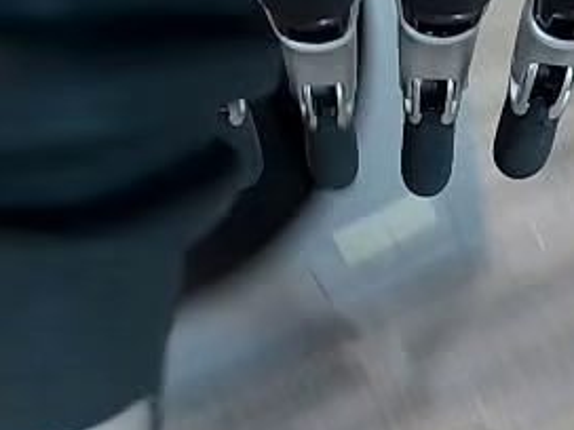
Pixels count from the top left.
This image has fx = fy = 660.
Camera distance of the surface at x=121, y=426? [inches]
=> Estimated at 4.6 in.
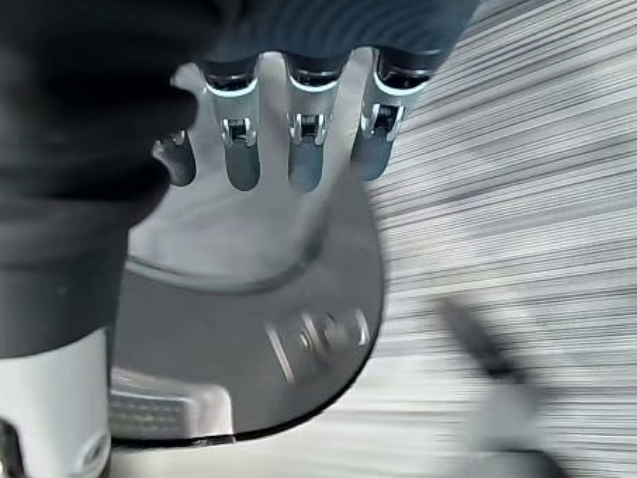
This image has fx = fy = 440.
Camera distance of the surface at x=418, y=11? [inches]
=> Estimated at 3.0 in.
